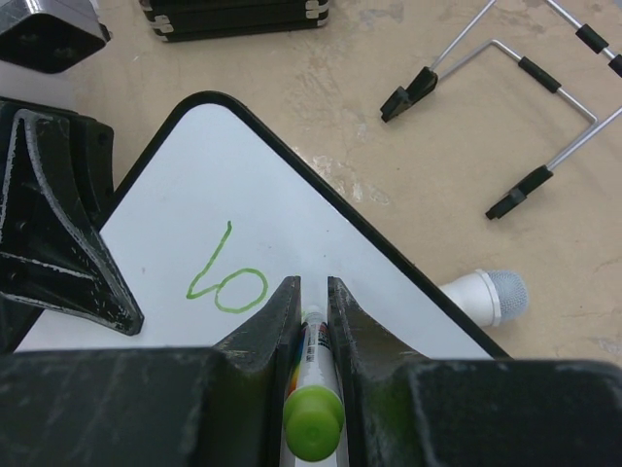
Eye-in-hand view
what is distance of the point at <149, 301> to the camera About 20.8 centimeters
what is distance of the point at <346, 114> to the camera About 41.5 centimeters
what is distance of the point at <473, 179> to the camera About 38.9 centimeters
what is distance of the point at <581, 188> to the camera About 38.3 centimeters
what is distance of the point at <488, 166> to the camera About 39.2 centimeters
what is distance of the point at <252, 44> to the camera About 44.6 centimeters
